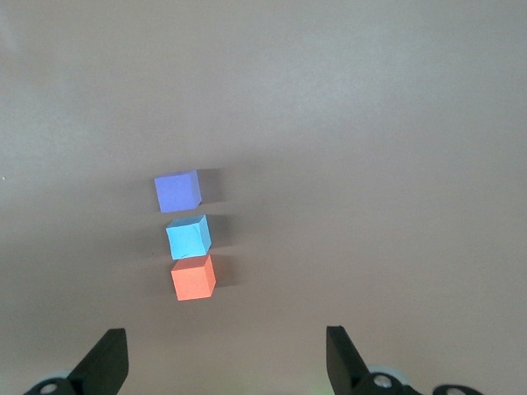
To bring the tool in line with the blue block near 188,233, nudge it left.
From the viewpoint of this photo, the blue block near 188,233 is 58.4 cm away.
